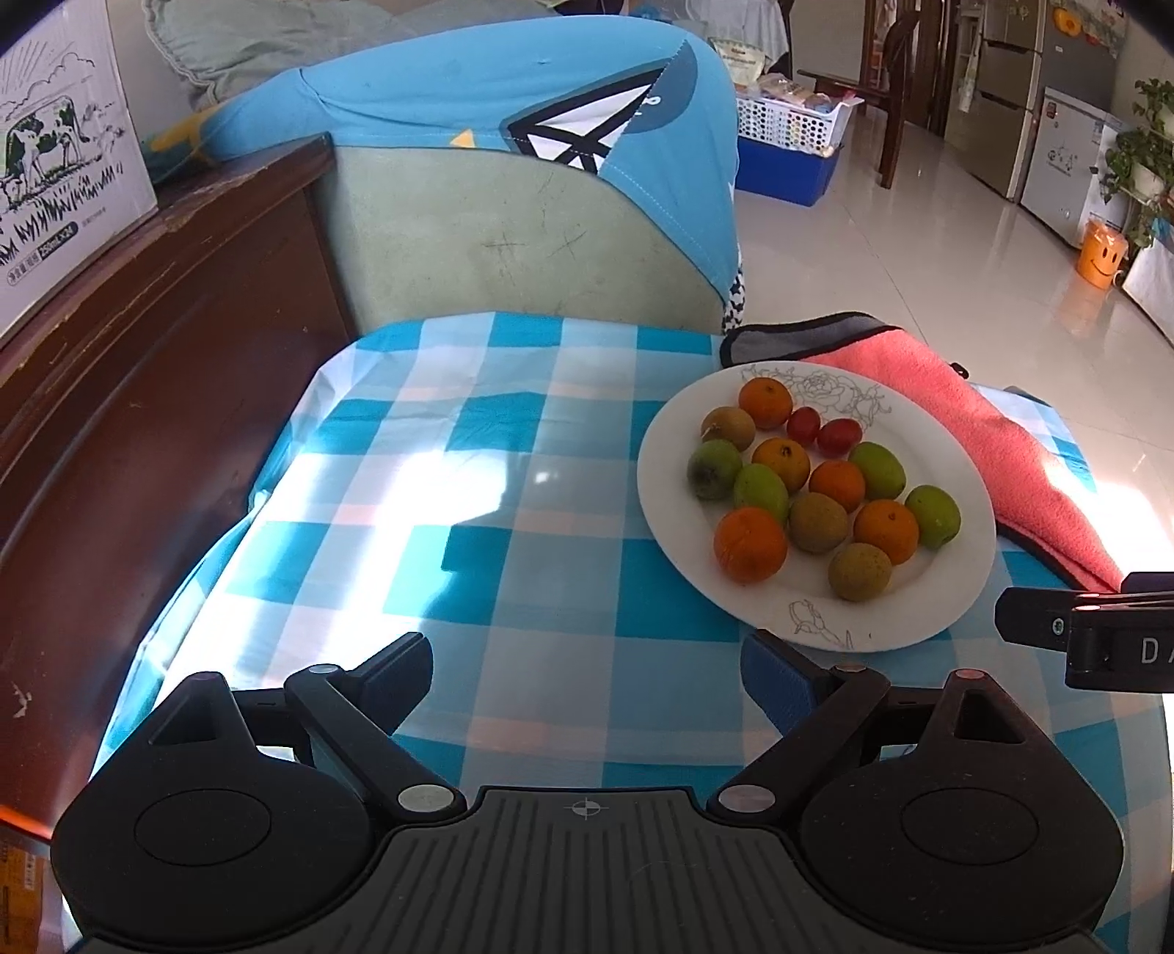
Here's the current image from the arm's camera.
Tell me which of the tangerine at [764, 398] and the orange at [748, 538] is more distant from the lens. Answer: I think the tangerine.
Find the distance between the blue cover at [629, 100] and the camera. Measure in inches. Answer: 11 in, roughly.
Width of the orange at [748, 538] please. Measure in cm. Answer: Somewhere near 3 cm.
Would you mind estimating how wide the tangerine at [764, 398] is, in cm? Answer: Around 3 cm, I'd say.
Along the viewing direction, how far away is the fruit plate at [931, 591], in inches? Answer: That's 9 in.
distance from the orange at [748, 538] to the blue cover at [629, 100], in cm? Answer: About 28 cm.
